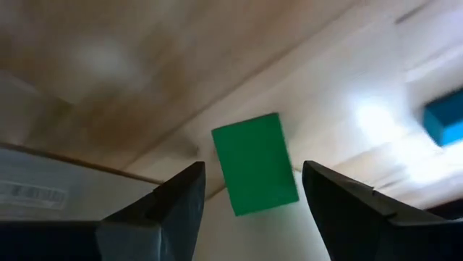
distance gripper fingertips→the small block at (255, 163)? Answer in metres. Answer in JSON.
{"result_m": 0.009}
